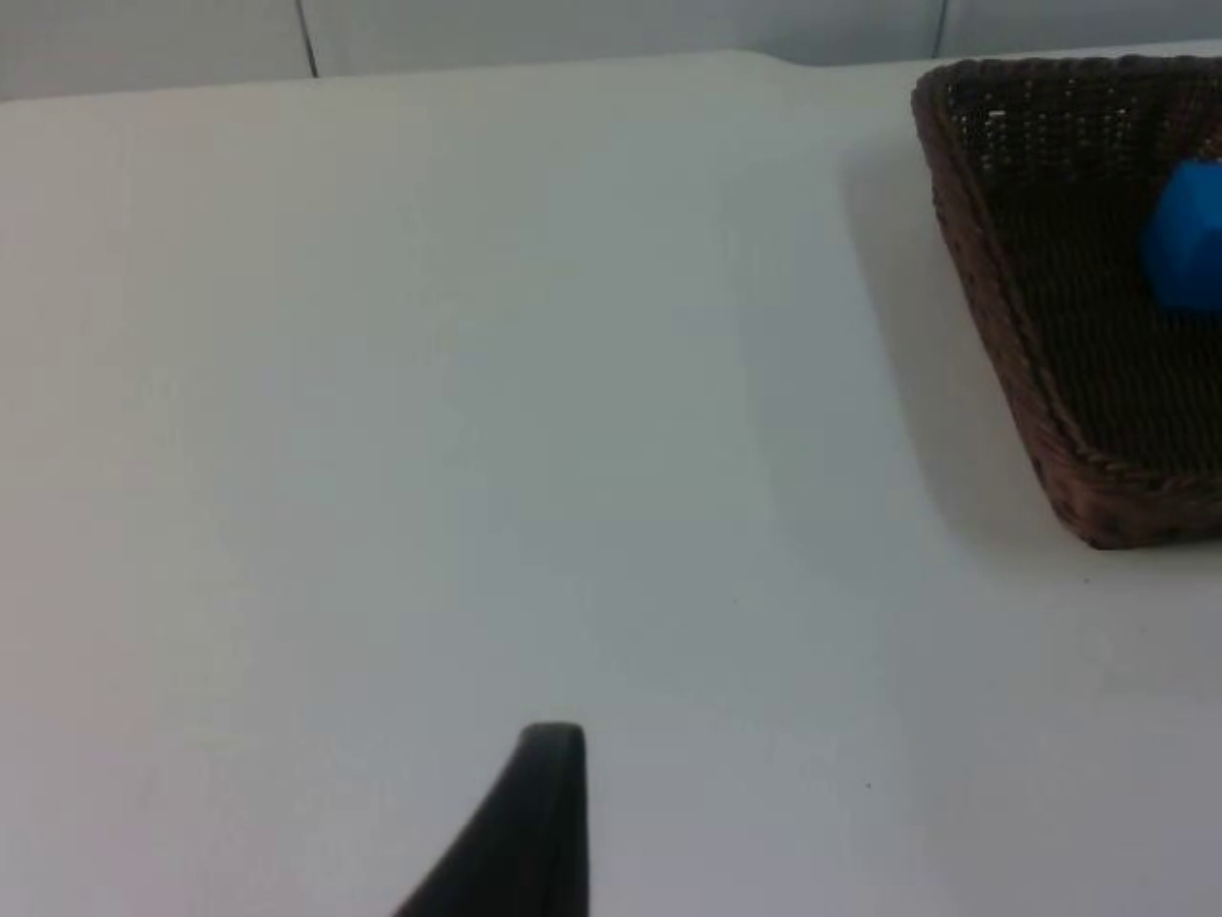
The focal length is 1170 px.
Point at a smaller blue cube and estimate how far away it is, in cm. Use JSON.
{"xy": [1180, 243], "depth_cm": 55.2}
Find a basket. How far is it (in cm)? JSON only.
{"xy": [1054, 153], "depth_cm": 62.7}
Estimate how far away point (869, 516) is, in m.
0.503
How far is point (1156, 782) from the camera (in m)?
0.424
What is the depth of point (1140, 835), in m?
0.411
